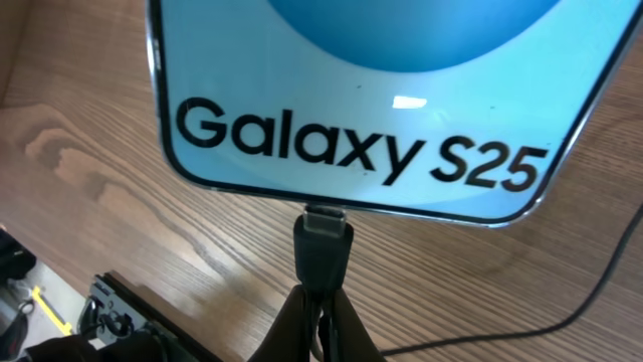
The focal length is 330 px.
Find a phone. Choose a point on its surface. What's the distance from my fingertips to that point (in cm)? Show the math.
Where the fingertips would meet: pixel (317, 300), depth: about 9.5 cm
Phone: pixel (403, 107), depth: about 5.2 cm
Ahead = object depth - fingertip depth = 5.2 - 9.5 = -4.3 cm
Right of the fingertips: about 1.4 cm
Down from the fingertips: about -4.6 cm
Distance = sqrt(ahead^2 + right^2 + down^2) = sqrt((-4.3)^2 + 1.4^2 + (-4.6)^2) = 6.5 cm
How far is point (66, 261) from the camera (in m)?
0.51
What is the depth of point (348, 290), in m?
0.34
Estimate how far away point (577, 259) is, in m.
0.27
